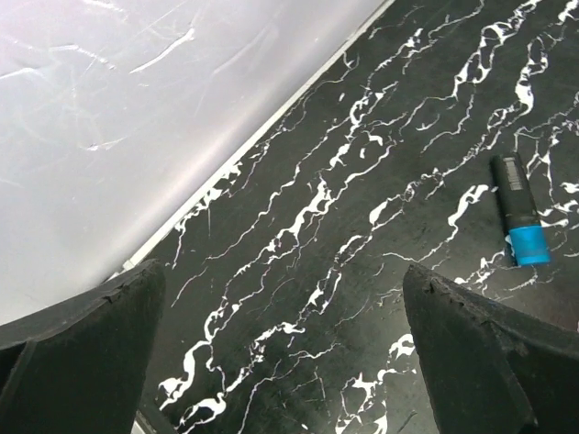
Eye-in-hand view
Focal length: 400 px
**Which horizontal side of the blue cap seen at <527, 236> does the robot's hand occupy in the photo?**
Left

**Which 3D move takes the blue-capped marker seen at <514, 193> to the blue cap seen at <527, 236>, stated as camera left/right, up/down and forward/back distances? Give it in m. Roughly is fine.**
0.00 meters to the right, 0.04 meters down and 0.01 meters back

